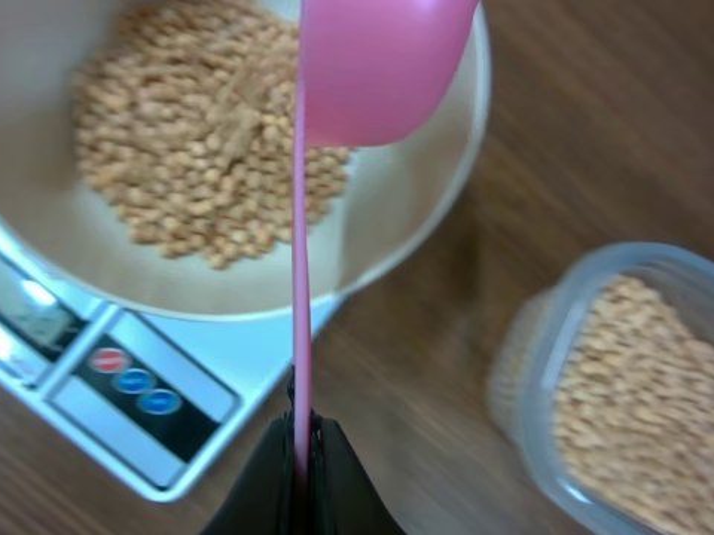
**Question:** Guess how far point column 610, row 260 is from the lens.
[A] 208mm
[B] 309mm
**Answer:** A

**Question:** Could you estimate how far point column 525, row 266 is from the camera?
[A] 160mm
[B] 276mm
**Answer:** B

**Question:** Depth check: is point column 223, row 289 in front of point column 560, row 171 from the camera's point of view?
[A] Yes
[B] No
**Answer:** A

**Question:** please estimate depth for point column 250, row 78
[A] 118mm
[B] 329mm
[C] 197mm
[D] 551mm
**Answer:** C

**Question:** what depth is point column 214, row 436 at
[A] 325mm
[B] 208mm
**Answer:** B

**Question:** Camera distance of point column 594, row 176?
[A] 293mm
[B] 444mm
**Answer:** A

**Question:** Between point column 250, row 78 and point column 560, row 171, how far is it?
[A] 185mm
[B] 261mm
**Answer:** A

